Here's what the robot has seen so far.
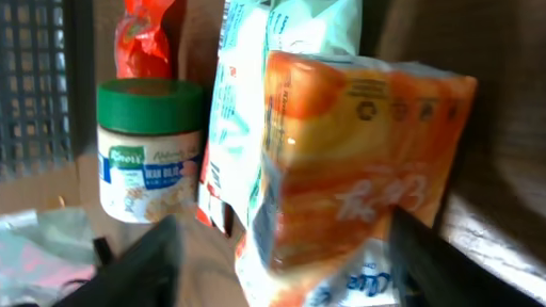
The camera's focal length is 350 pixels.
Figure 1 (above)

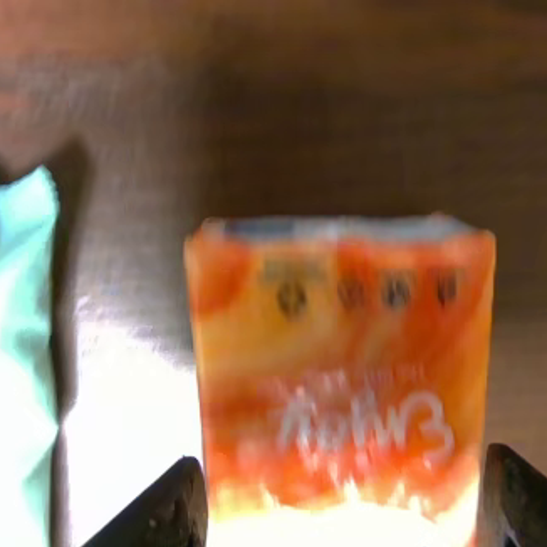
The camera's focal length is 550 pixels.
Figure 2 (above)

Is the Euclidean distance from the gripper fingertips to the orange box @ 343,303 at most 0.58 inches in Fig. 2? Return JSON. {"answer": false}
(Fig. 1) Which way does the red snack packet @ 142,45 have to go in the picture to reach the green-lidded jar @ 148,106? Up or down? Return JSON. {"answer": "down"}
